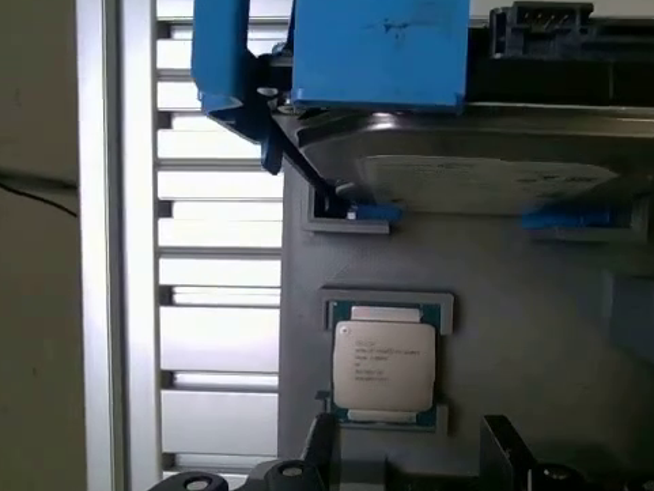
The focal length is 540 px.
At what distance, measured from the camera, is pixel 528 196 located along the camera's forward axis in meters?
0.17

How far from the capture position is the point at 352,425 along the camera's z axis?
22.5cm

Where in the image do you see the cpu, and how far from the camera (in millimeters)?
(385, 362), 218 millimeters

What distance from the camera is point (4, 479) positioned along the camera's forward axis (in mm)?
1192

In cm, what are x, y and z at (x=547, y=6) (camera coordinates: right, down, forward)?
(3.3, -3.6, 8.1)

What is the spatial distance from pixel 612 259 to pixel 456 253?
0.220ft

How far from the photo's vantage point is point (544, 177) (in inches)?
5.07

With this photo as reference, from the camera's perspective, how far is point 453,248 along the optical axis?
0.23m

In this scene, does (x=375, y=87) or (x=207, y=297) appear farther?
(x=207, y=297)

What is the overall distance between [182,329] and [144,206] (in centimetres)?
5.9

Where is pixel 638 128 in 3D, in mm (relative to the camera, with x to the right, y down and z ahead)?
(50, -19, 84)

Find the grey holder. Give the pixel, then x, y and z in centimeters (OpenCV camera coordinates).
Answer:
(446, 310), at (5.0, 2.7, 21.8)

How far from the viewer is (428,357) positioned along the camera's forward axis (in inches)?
8.52

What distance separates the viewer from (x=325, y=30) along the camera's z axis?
81 millimetres

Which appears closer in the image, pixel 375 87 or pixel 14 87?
pixel 375 87

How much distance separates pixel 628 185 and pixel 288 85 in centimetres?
9.5

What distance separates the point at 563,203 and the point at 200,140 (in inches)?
6.24

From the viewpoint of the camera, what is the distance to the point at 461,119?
0.283 feet

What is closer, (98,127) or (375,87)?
(375,87)
